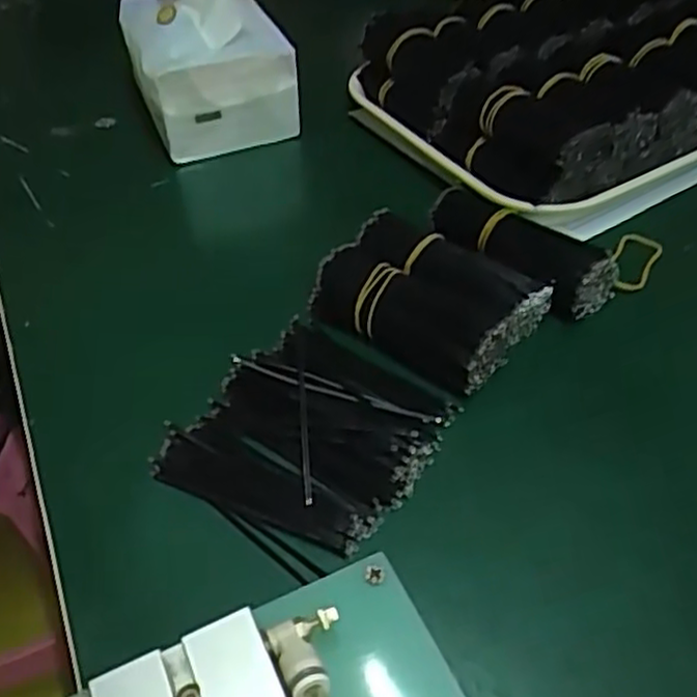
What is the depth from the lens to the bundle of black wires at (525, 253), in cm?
40.6
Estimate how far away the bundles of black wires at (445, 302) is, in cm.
38.2
